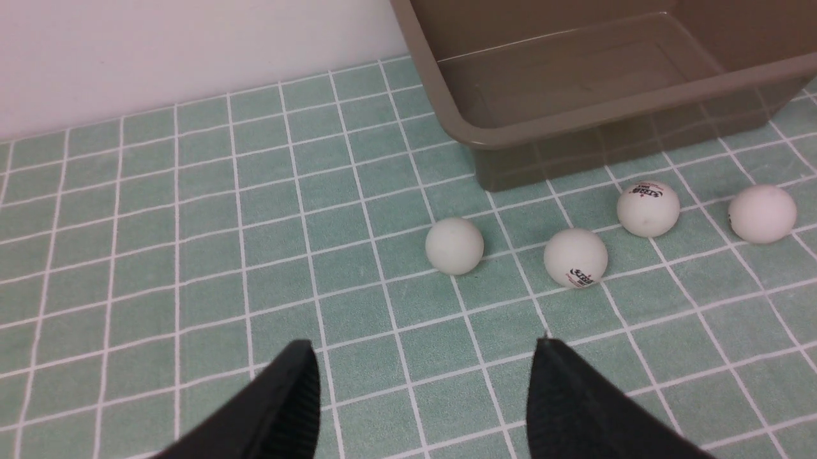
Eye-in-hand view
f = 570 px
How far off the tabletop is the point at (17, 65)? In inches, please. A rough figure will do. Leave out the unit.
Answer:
3
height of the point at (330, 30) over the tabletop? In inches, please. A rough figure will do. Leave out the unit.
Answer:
2
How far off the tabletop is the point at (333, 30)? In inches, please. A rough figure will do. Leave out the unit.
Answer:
2
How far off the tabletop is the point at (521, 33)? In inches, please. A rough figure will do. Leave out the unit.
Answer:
1
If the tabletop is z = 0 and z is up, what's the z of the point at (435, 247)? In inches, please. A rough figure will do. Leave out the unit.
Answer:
1
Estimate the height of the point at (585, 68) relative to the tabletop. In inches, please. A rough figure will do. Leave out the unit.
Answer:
0
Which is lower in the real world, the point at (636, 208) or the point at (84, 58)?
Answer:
point at (636, 208)
